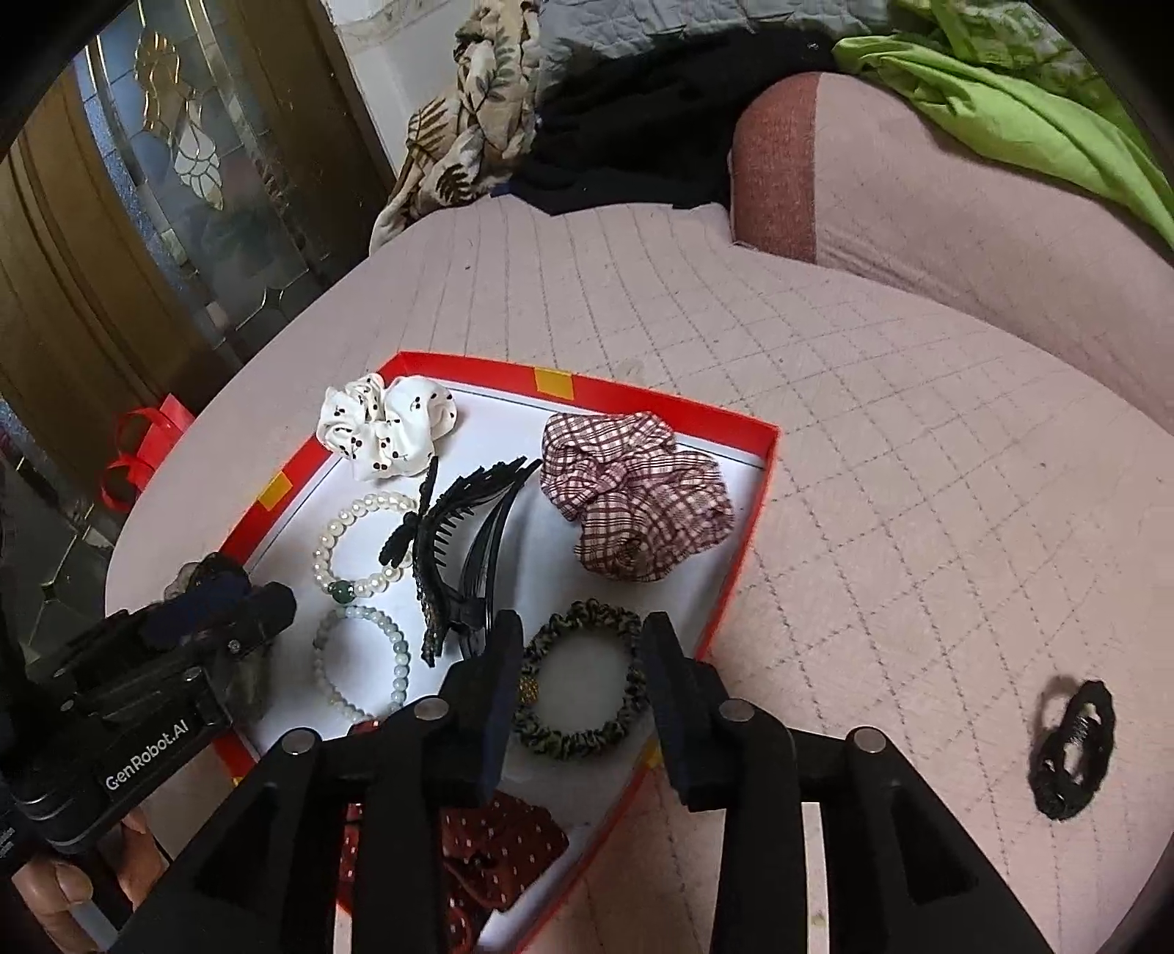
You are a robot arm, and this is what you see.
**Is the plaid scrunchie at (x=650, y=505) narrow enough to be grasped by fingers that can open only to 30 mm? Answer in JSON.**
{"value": false}

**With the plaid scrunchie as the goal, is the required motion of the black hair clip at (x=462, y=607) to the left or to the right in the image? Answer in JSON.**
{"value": "right"}

